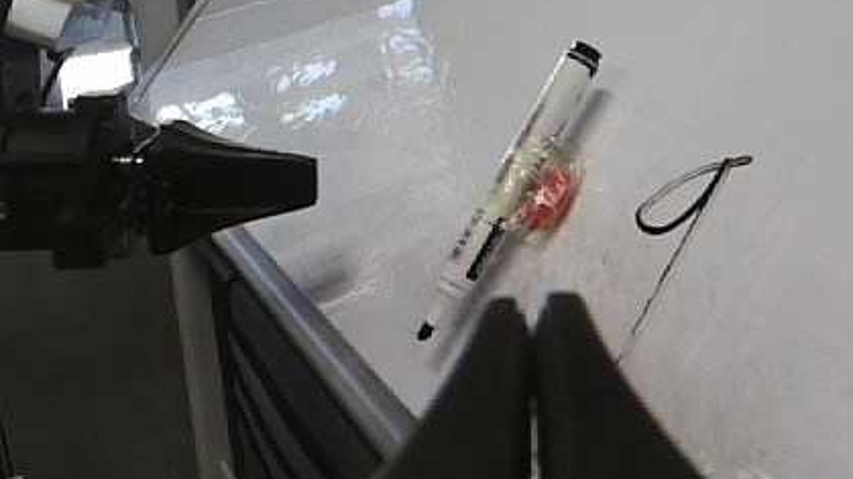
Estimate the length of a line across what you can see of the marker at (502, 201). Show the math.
Actual size ≈ 13.6 cm
Edges: (427, 339), (589, 45)
Size in the image = √((589 - 427)² + (339 - 45)²) = 336 px
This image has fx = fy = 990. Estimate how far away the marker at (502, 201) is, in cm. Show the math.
Depth = focal length × actual size / size in the image = 990 × 13.6 / 336 = 40.1 cm
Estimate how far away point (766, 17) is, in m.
0.38
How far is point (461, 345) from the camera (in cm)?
40.8
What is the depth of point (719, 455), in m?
0.30
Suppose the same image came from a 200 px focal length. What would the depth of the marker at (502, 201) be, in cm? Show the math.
Depth = focal length × actual size / size in the image = 200 × 13.6 / 336 = 8.1 cm
